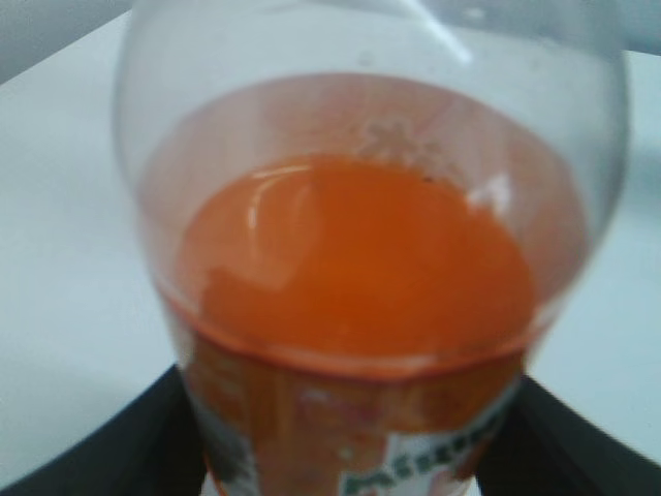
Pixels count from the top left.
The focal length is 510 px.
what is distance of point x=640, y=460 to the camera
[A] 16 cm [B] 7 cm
B
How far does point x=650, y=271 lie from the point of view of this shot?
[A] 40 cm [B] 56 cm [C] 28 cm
C
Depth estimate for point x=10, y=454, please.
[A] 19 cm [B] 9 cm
A
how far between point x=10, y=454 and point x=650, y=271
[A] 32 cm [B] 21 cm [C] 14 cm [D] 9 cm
A
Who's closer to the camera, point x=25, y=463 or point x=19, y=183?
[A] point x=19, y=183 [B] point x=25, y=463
B
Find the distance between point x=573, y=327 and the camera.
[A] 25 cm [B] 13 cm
A
